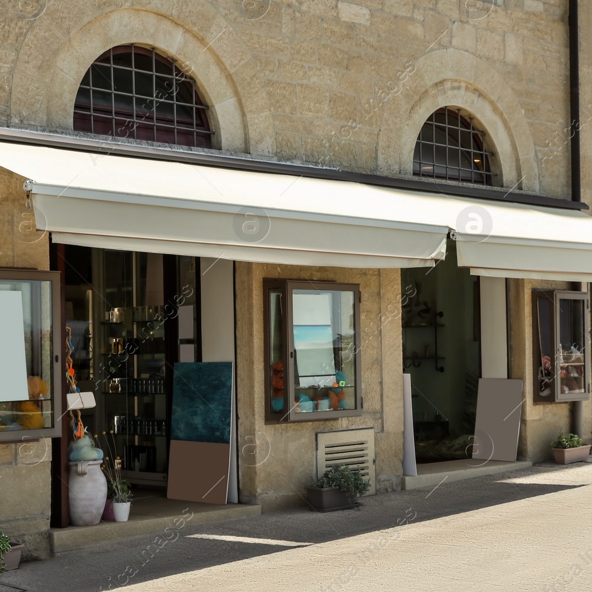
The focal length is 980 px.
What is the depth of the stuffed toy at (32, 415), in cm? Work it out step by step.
Edges: (31, 400), (31, 429)
Real span ≈ 20.6 cm
Apparent span = 429 - 400 = 29 px
Depth = focal length · real span / apparent span = 980 · 20.6 / 29 = 696.1 cm
